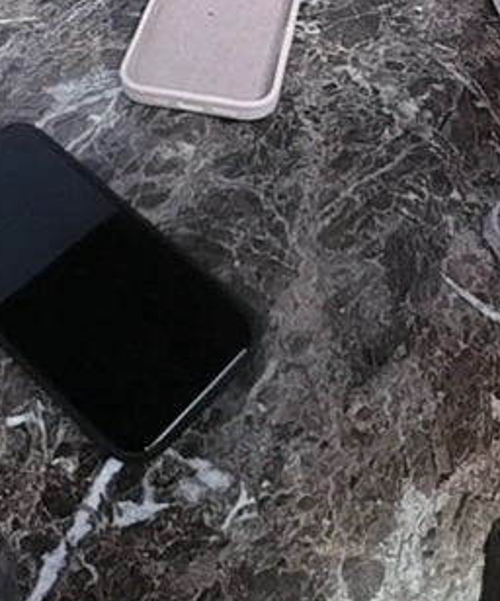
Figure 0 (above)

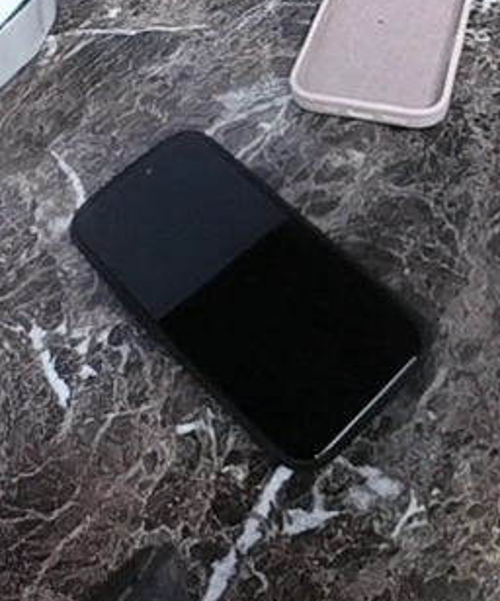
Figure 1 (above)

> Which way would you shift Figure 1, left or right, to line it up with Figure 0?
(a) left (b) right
a
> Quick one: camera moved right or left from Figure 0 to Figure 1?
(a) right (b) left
b
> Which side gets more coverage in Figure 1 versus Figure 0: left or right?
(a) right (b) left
b
